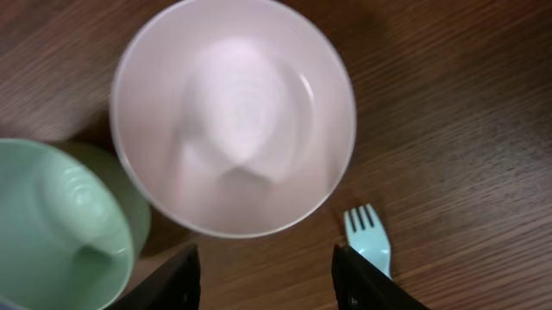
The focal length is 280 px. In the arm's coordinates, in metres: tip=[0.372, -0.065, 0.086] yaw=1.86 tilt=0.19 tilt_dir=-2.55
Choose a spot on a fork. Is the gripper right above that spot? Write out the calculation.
Fork: at (366, 236)
Where the gripper would land: (282, 172)
Error right in the picture ~ 0.059 m
Error up in the picture ~ -0.045 m
Picture right, in the arm's axes = (cos(yaw), sin(yaw)) = (cos(1.86), sin(1.86)) = (-0.285, 0.958)
Picture up, in the arm's axes = (-sin(yaw), cos(yaw)) = (-0.958, -0.285)
Move = error right * picture right + error up * picture up = 0.059 * (-0.285, 0.958) + (-0.045) * (-0.958, -0.285) = (0.026, 0.069) m
Target = tip + move = (0.372, -0.065) + (0.026, 0.069) = (0.398, 0.004) m
Length of the move = sqrt(0.026**2 + 0.069**2) = 0.074 m
Lined up (within 0.02 m)? 0.074 >= 0.02, so no
